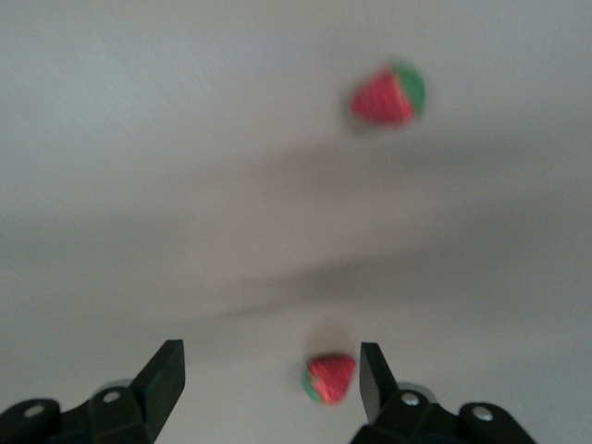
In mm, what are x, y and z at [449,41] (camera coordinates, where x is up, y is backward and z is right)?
(102, -199, 84)

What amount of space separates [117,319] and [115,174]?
4.03 inches

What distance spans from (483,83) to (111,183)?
23.0 centimetres

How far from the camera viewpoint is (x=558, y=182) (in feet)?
0.734

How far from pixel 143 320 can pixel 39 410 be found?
0.150m

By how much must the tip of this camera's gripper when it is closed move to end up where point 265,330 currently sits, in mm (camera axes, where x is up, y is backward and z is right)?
(-16, -88, -13)

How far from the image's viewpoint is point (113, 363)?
258mm

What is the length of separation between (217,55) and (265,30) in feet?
0.096

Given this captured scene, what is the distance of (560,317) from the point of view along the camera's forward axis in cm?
25.3

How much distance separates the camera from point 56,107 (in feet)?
0.673

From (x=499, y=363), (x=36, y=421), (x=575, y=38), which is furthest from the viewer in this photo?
(x=499, y=363)

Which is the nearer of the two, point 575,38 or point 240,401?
point 575,38

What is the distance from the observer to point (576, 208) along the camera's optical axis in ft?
0.751

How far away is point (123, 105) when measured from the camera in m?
0.205

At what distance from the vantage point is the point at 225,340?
0.254 meters

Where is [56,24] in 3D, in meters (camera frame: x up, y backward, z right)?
(0.108, -0.193, -0.131)

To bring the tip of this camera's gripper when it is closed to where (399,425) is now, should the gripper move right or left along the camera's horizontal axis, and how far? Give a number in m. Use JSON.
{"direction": "right", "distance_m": 0.038}

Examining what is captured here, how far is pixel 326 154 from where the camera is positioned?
216 mm

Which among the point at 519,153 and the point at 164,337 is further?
the point at 164,337

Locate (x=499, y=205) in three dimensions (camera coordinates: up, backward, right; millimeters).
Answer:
(11, -228, 128)

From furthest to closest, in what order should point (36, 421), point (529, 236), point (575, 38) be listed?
point (529, 236) → point (575, 38) → point (36, 421)

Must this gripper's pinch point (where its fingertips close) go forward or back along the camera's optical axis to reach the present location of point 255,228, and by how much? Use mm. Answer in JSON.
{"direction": "forward", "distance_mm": 65}

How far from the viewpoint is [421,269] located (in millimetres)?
240

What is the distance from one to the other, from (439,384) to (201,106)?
0.257m

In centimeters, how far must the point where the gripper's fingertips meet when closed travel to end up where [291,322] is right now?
8.7

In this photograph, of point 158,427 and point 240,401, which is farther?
point 240,401

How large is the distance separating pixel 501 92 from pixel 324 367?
0.681 ft
